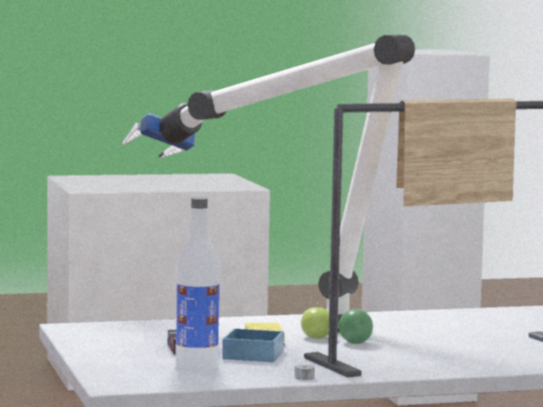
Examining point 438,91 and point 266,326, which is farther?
point 438,91

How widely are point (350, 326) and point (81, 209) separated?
2619 millimetres

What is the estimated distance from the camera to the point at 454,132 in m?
2.991

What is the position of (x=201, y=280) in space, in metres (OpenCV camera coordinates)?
(-0.122, 0.134, 2.887)

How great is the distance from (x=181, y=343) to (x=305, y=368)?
230 millimetres

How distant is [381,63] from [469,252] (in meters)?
2.507

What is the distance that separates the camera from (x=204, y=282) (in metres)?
2.889

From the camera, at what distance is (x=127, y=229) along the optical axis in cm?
565.7

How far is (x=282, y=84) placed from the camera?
322.7cm

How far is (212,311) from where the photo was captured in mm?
2905

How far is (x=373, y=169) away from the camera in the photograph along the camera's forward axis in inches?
125.64

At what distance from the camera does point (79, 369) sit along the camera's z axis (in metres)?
2.899

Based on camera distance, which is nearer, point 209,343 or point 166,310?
point 209,343

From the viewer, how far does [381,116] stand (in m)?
3.160

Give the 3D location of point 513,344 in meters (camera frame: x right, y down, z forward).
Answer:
(0.465, 0.271, 3.172)

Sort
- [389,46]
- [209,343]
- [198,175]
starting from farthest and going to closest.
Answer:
[198,175] > [389,46] > [209,343]

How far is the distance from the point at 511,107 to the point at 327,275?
503mm
